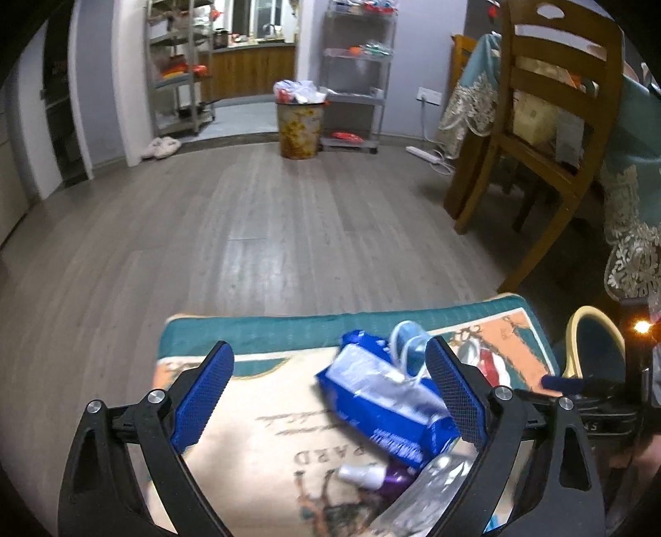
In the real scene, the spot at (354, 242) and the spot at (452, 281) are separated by 0.308 meters, point to point.
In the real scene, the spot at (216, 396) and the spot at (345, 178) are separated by 1.059 meters, point to point.
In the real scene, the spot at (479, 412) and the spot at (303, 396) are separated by 0.189 meters, point to point.
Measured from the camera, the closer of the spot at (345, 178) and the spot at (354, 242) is the spot at (354, 242).
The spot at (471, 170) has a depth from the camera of 0.744 meters.
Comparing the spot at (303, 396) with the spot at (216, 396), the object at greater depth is the spot at (303, 396).
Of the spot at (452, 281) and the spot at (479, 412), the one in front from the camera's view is the spot at (479, 412).
